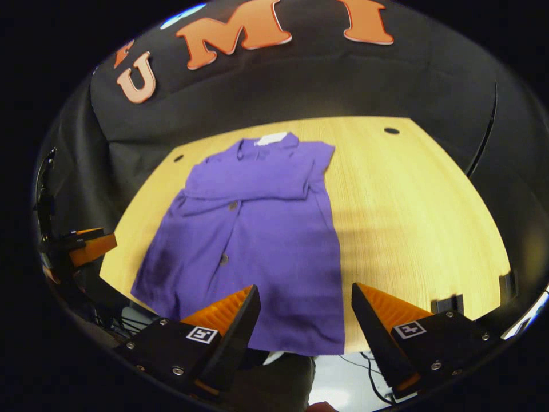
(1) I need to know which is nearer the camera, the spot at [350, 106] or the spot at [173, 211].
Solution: The closer one is the spot at [173, 211].
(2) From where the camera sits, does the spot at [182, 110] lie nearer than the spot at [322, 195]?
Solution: No
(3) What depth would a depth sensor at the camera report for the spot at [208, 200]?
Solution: Looks like 40.9 centimeters.
